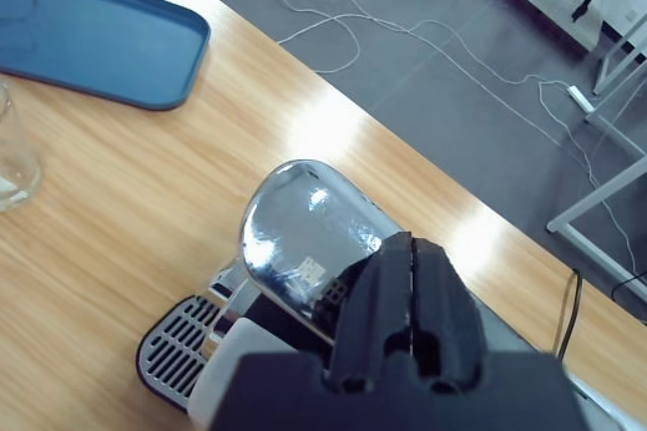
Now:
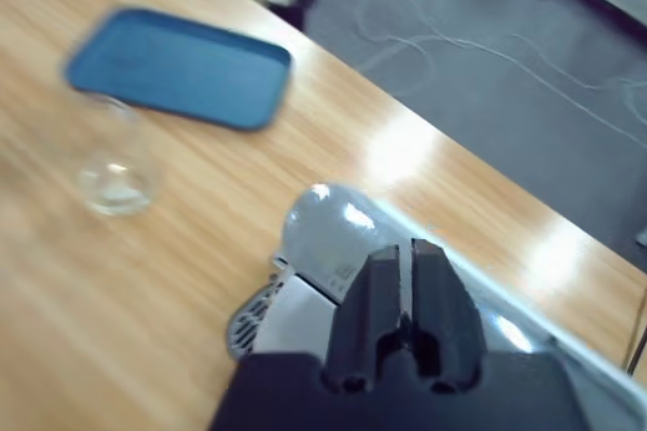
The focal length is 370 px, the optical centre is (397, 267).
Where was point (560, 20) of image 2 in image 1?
[481, 12]
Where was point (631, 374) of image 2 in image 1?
[561, 362]
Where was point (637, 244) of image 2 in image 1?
[546, 231]
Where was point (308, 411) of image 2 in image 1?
on the gripper
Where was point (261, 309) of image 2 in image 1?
[179, 327]
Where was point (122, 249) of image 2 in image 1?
out of view
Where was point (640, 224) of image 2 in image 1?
[549, 213]
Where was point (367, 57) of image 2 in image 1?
[289, 30]
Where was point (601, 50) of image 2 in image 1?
[518, 46]
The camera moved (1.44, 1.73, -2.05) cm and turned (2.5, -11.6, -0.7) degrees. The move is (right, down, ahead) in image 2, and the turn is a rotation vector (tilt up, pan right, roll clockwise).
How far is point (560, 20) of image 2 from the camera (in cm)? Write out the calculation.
In image 1: (481, 12)
Lens distortion: small
Corrected for the turn = (481, 12) rotated by (-2.5, 11.6, 0.7) degrees = (564, 20)
Parallax in x = 564 − 560 = 4 px, too small to triangulate
Estimated depth ≈ 254.2 cm
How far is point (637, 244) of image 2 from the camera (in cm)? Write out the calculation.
In image 1: (546, 231)
Lens distortion: small
Corrected for the turn = (546, 231) rotated by (-2.5, 11.6, 0.7) degrees = (642, 247)
Parallax in x = 642 − 637 = 5 px, too small to triangulate
Estimated depth ≈ 166.8 cm
